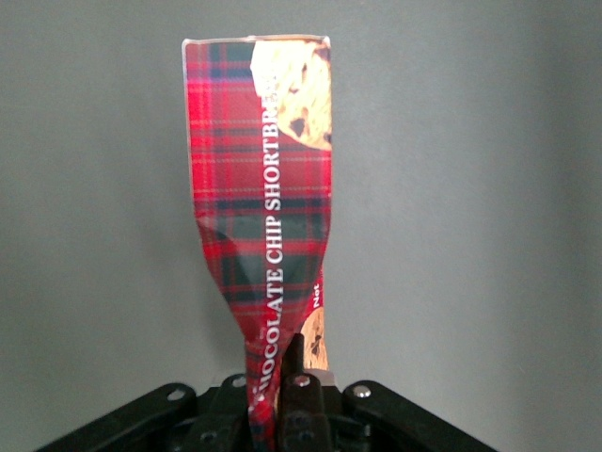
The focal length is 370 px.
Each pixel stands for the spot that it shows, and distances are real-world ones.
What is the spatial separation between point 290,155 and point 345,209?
0.241 m

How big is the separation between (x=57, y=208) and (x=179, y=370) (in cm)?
19.0

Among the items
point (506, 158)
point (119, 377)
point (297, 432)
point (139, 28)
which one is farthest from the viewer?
point (119, 377)

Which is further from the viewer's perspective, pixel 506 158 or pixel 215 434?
pixel 506 158

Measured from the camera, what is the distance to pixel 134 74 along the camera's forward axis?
0.315 m

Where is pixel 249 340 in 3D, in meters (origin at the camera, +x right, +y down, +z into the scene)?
(-0.015, 0.031, 0.103)

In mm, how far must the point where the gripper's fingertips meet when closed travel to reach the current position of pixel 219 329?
206

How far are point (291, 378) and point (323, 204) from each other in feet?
0.190

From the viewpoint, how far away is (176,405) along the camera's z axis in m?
0.103

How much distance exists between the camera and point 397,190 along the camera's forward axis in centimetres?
33.5

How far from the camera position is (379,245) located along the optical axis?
34.4 cm

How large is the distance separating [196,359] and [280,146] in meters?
0.314

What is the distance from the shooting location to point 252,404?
10.4 centimetres

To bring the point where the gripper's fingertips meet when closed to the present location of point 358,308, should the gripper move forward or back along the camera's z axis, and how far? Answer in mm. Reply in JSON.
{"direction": "forward", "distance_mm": 189}

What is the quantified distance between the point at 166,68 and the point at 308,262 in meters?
0.285

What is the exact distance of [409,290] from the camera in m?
0.351

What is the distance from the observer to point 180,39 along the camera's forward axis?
1.020ft

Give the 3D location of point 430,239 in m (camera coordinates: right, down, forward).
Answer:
(0.119, 0.008, 0.343)

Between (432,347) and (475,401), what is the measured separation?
0.077 m

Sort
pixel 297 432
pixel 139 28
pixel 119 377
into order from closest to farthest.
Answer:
pixel 297 432 → pixel 139 28 → pixel 119 377

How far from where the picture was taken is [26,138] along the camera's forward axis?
32.1cm

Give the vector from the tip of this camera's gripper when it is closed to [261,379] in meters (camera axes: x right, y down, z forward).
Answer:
(0.000, -0.010, -0.059)

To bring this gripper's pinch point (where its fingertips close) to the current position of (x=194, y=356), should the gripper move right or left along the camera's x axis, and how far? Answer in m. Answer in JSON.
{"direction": "left", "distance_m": 0.095}

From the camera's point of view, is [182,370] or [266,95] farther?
[182,370]

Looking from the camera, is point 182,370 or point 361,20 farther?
point 182,370

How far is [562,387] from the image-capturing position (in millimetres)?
371

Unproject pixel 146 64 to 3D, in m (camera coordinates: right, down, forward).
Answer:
(-0.136, -0.144, 0.314)
